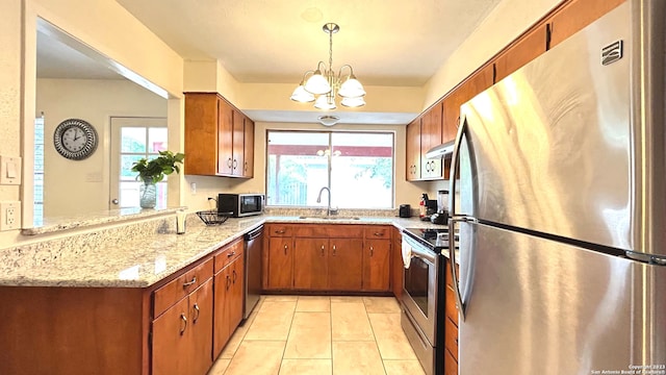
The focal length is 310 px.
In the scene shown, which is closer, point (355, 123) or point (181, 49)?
point (181, 49)

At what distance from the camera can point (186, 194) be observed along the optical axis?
3.03m

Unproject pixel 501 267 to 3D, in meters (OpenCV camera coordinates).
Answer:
(0.54, 0.26, 1.00)

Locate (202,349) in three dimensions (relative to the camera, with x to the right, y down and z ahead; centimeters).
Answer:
(-79, 98, 188)

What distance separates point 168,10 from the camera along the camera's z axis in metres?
2.14

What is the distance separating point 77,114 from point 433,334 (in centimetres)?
438

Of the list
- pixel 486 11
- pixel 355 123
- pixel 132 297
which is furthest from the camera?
pixel 355 123

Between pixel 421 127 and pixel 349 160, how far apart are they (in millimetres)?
1208

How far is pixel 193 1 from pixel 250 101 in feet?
5.22

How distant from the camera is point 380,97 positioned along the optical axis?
3627 mm

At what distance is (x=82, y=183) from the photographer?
12.0 ft

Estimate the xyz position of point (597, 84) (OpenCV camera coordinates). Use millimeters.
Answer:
(570, -221, 667)

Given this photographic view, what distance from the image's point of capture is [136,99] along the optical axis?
12.1ft

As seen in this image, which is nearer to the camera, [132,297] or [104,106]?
[132,297]

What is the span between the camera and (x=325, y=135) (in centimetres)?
439

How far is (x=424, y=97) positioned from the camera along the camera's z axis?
141 inches

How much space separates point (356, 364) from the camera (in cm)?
225

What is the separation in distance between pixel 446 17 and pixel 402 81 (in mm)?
1326

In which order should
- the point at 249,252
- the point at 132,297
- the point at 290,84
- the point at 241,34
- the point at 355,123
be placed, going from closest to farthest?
the point at 132,297, the point at 241,34, the point at 249,252, the point at 290,84, the point at 355,123

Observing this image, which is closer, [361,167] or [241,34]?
[241,34]

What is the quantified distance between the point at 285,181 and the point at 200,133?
159cm

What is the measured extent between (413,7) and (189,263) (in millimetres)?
2091

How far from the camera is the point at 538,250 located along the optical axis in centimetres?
83
